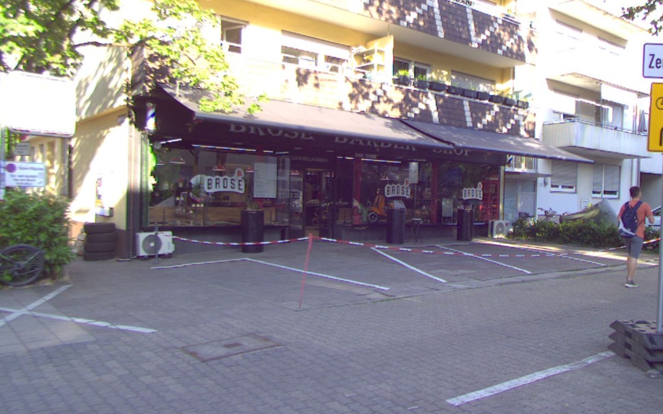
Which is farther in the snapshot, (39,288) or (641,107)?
(641,107)

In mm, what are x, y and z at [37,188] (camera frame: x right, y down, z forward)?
(-10618, -648, 22140)

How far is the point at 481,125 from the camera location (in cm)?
1774

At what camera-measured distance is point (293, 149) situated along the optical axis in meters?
16.2

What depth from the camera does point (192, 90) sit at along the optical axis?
1182 cm

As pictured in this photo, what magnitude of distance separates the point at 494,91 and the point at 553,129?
3.25 metres

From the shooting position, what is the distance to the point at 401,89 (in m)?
15.9

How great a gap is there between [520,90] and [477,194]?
392 centimetres

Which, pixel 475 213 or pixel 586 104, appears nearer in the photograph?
pixel 475 213

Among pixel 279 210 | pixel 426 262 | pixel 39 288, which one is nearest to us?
pixel 39 288

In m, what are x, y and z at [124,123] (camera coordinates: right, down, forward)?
(-4.59, -1.80, 13.38)

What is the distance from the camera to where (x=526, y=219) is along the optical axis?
63.9 feet

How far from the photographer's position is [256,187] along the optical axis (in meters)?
14.9

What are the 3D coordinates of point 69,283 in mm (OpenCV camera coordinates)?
(-4127, 1169, 9601)

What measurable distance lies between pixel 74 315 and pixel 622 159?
25.1 metres

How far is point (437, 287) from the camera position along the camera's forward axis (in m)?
8.80

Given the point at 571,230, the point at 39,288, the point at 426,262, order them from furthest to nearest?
the point at 571,230 → the point at 426,262 → the point at 39,288

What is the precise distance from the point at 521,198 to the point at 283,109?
40.6ft

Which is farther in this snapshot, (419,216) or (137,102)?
(419,216)

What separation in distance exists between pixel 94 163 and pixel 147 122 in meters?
3.44

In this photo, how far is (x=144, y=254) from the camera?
43.1ft

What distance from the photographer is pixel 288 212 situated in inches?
737

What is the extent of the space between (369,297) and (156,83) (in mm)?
6588
